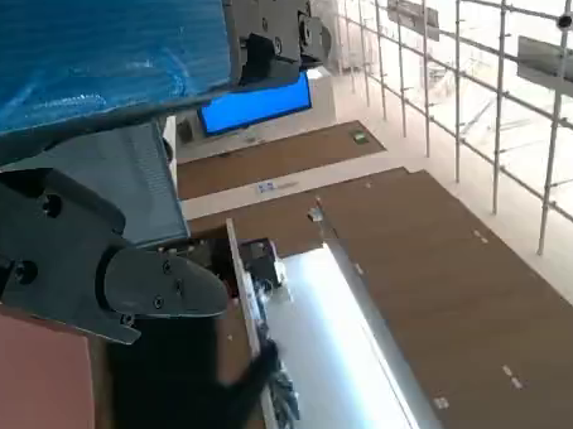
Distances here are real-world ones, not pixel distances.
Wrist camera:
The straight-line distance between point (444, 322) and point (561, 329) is 0.5 m.
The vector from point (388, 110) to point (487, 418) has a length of 3.4 m.
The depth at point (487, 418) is 2.2 m.
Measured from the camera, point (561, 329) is 2.5 m away.
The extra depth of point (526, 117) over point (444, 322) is 0.8 m.
